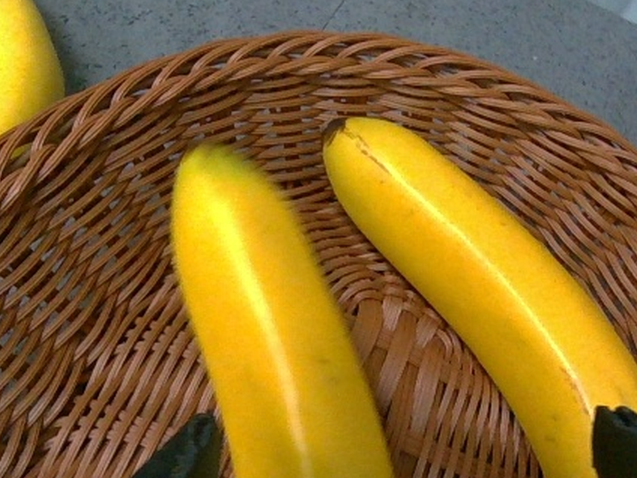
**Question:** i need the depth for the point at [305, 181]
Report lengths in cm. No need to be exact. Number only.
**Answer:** 23

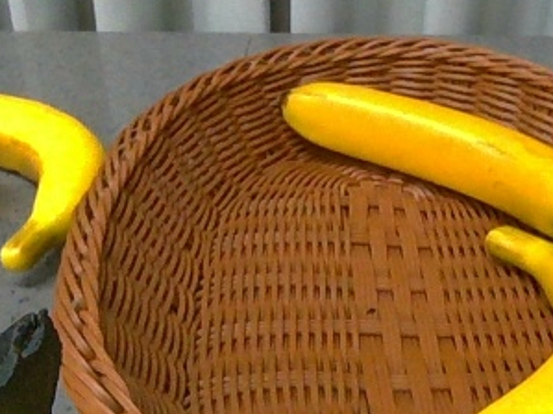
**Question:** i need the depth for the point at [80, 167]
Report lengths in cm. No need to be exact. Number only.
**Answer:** 38

